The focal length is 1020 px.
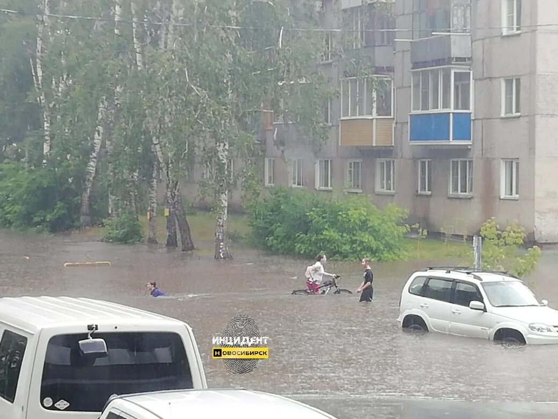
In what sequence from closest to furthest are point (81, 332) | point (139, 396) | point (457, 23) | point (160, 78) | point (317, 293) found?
point (139, 396) < point (81, 332) < point (317, 293) < point (160, 78) < point (457, 23)

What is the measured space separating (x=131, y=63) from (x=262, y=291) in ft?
52.1

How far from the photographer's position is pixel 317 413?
5566mm

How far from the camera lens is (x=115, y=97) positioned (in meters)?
41.5

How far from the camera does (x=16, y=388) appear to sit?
7090 mm

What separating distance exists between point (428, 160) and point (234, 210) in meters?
17.2

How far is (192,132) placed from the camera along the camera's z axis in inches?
1391

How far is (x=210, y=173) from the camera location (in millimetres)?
37094

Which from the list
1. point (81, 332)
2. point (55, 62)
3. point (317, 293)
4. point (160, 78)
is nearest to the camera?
point (81, 332)

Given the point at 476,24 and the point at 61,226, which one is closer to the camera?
the point at 476,24

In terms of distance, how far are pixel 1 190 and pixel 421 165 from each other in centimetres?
2519

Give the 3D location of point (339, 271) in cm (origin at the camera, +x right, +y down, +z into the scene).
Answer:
(201, 206, 3409)

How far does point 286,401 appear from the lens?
19.1 feet

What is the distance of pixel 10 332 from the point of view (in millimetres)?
7480

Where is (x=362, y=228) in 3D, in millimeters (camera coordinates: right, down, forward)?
(3060, 675, 37312)

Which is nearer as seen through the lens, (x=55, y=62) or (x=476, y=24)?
(x=476, y=24)

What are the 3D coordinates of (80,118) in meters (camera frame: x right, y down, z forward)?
(-8.94, -4.09, 46.03)

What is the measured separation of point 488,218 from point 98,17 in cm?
1793

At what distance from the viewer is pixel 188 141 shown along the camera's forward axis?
36.4 m

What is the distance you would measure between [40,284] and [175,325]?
22781 millimetres

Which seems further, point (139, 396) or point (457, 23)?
point (457, 23)

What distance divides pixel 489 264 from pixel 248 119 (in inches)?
621

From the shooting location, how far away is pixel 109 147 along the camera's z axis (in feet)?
160
